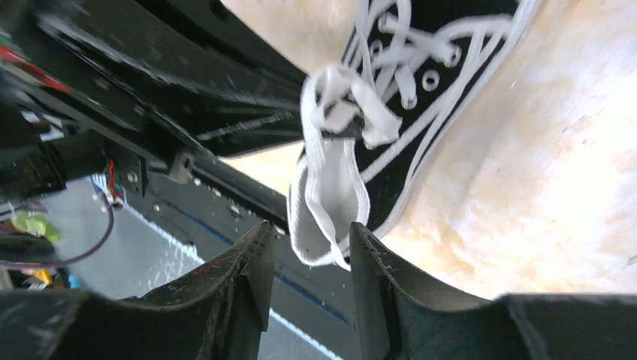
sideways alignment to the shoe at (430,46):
6.2 centimetres right
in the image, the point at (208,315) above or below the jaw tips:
below
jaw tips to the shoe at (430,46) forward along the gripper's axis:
8.1 centimetres
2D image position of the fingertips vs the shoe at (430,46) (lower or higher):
lower
